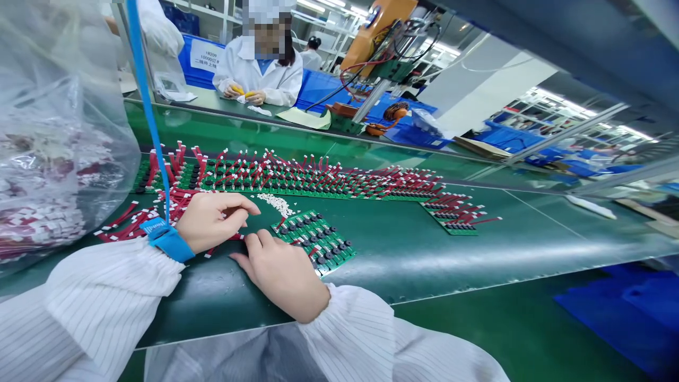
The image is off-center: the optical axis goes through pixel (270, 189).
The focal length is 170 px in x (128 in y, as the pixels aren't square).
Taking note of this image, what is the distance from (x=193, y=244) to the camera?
15.9 centimetres

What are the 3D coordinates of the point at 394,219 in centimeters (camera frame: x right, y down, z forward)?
(27.2, 8.9, 36.8)

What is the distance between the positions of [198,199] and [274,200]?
171mm

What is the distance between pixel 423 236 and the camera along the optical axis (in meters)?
0.350

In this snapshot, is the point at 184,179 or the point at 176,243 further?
the point at 184,179

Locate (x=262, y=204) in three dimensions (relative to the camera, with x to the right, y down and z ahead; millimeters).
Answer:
(-16, 37, 304)

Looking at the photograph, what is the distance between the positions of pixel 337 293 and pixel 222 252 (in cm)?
15.8

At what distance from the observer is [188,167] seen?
328 mm

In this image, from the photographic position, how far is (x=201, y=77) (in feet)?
4.532

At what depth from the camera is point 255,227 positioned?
0.872 ft

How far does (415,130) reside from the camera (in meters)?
1.000

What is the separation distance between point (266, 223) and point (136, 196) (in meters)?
0.210

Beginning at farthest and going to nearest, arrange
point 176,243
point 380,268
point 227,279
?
1. point 380,268
2. point 227,279
3. point 176,243

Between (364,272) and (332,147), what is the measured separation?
794mm

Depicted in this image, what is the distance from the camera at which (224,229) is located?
164 millimetres

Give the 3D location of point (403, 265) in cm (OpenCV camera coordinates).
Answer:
(22.1, 17.0, 27.9)

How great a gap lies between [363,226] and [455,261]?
0.630ft

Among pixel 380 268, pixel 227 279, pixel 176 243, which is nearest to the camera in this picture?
pixel 176 243

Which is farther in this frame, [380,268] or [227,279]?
[380,268]

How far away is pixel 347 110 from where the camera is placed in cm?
77.6

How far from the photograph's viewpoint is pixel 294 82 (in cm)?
88.3

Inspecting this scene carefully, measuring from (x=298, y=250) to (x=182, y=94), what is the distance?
749 millimetres
